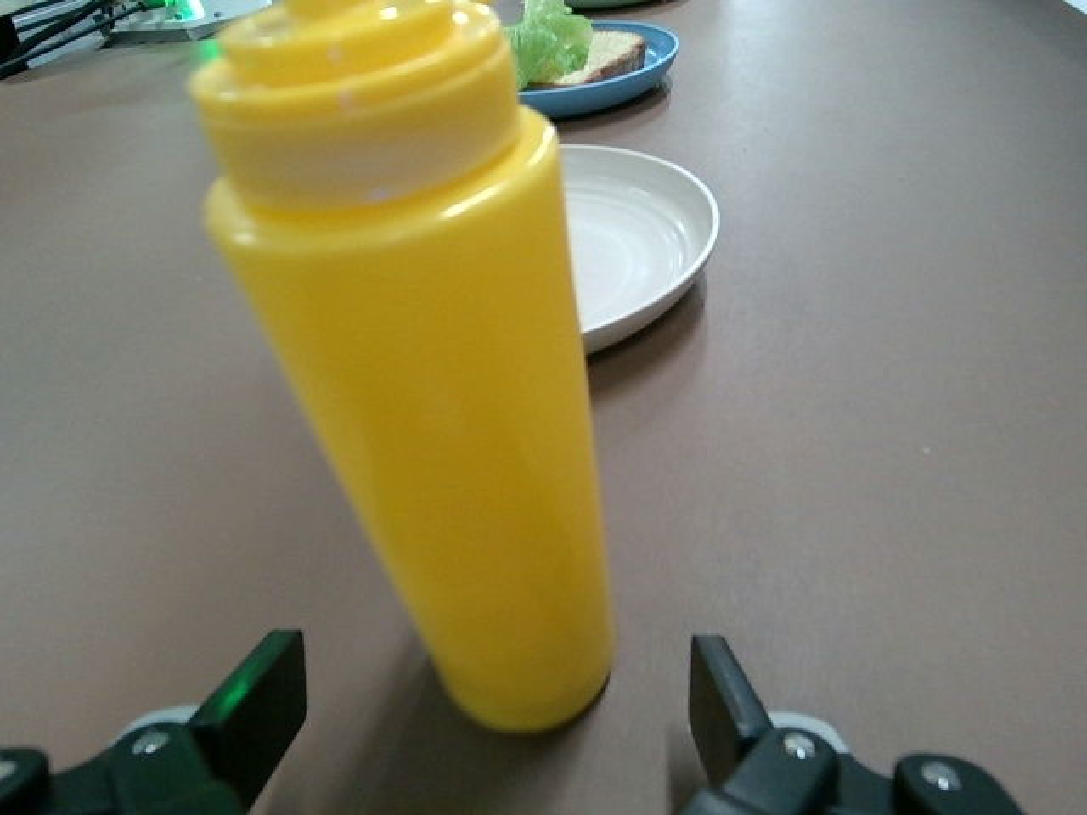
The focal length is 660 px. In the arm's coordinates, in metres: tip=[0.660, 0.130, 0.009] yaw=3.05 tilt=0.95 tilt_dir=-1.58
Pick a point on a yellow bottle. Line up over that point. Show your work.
Yellow bottle: pixel (386, 219)
Spot straight below the gripper: (504, 649)
Offset right in the picture ≈ 0.008 m, after correcting for the viewing angle (in raw pixels, the point is left of the landing spot)
Offset up in the picture ≈ -0.012 m, after correcting for the viewing angle (in raw pixels, the point is above the landing spot)
Picture right, in the arm's axes = (cos(yaw), sin(yaw)) = (cos(3.05), sin(3.05)) = (-0.996, 0.091)
Picture up, in the arm's axes = (-sin(yaw), cos(yaw)) = (-0.091, -0.996)
Move = offset right × picture right + offset up × picture up = 0.008 × (-0.996, 0.091) + (-0.012) × (-0.091, -0.996) = (-0.007, 0.013) m
Target = tip + move = (0.660, 0.130) + (-0.007, 0.013) = (0.653, 0.143) m
Distance to move = √((-0.007)² + 0.013²) = 0.015 m
Lined up before moving (within 0.02 m)? 0.015 < 0.02, so yes
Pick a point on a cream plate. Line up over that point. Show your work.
Cream plate: pixel (642, 219)
Spot straight below the gripper: (504, 649)
Offset right in the picture ≈ 0.063 m
Offset up in the picture ≈ 0.230 m
Picture right, in the arm's axes = (cos(yaw), sin(yaw)) = (cos(3.05), sin(3.05)) = (-0.996, 0.091)
Picture up, in the arm's axes = (-sin(yaw), cos(yaw)) = (-0.091, -0.996)
Move = offset right × picture right + offset up × picture up = 0.063 × (-0.996, 0.091) + 0.230 × (-0.091, -0.996) = (-0.084, -0.223) m
Target = tip + move = (0.660, 0.130) + (-0.084, -0.223) = (0.576, -0.093) m
Distance to move = √((-0.084)² + (-0.223)²) = 0.238 m
Lined up before moving (within 0.02 m)? 0.238 ≥ 0.02, so no
